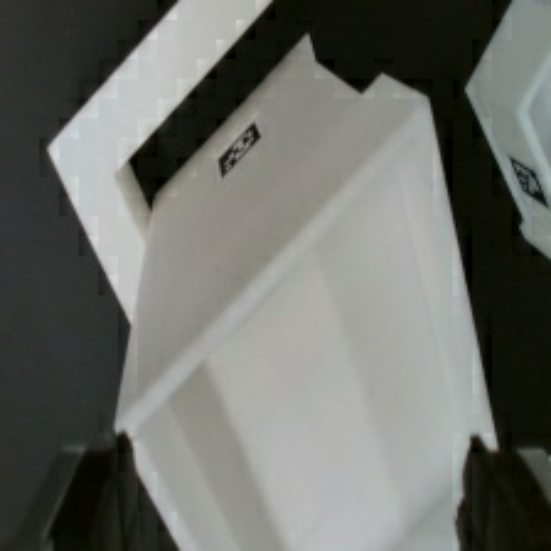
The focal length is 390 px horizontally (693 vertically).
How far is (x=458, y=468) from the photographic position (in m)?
0.170

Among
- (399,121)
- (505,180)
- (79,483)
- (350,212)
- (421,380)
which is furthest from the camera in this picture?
(505,180)

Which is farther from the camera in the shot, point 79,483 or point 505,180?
point 505,180

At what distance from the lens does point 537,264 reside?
280 mm

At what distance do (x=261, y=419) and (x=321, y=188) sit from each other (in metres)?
0.059

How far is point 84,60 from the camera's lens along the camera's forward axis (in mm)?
194

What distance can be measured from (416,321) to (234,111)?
11.9 centimetres

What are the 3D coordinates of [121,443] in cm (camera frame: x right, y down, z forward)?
(-3.3, 2.0, 8.2)

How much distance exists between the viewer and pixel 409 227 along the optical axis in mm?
139

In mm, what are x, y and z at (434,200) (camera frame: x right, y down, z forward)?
(45, -12, 114)

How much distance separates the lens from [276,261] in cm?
10.6

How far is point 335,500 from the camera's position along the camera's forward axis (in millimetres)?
162

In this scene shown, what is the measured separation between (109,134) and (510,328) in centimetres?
27.7

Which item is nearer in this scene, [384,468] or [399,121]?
[399,121]

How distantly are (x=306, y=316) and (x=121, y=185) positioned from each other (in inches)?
4.01

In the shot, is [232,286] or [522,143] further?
[522,143]

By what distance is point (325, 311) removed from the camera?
0.463 ft

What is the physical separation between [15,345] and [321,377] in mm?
179

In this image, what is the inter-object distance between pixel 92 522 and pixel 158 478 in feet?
0.141

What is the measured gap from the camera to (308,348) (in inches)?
5.63

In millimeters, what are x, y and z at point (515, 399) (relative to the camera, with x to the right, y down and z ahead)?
(184, 56, 304)

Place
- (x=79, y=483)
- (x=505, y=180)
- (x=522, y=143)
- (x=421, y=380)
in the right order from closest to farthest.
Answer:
1. (x=79, y=483)
2. (x=421, y=380)
3. (x=522, y=143)
4. (x=505, y=180)

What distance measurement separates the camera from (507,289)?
11.01 inches
